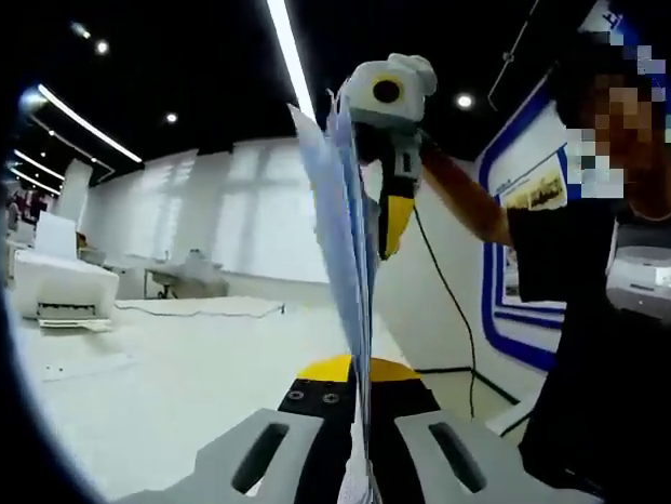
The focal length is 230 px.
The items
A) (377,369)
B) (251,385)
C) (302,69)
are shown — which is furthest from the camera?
(302,69)

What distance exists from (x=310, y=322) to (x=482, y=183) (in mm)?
2348

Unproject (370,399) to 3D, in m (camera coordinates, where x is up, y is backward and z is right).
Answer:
(-0.053, -0.069, 0.011)

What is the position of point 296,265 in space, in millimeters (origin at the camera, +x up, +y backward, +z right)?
(-146, -2473, -423)

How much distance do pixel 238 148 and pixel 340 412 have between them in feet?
11.34

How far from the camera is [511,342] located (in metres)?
1.36

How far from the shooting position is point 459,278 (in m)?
2.17

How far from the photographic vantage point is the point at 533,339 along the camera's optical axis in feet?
3.57

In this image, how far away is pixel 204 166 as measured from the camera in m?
2.85

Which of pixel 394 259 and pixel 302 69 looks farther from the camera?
pixel 394 259

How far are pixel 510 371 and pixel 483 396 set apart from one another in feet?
1.05

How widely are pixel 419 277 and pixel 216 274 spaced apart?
7.179 feet

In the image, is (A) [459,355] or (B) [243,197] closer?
(A) [459,355]

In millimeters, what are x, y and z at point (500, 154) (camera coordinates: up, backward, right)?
(983, -1683, 1618)

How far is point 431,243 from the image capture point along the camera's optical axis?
227.8 cm

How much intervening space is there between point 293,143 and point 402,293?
2.28m

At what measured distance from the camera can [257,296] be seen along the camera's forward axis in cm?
247.0

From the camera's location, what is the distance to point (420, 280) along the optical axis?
2250 mm

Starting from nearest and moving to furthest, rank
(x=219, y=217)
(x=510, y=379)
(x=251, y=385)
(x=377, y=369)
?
1. (x=377, y=369)
2. (x=251, y=385)
3. (x=510, y=379)
4. (x=219, y=217)

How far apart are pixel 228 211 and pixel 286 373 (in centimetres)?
267.4

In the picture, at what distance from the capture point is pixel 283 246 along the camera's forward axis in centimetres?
252.4

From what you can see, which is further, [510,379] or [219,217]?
[219,217]

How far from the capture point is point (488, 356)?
65.57 inches
